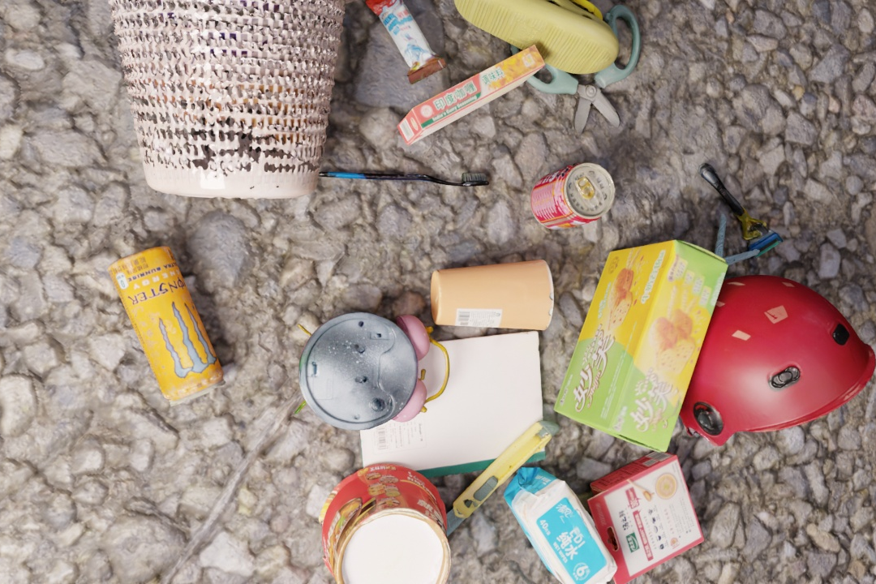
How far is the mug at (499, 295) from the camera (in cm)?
80.9
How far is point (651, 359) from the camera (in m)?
0.78
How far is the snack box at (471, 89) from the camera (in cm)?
80.0
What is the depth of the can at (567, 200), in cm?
82.6
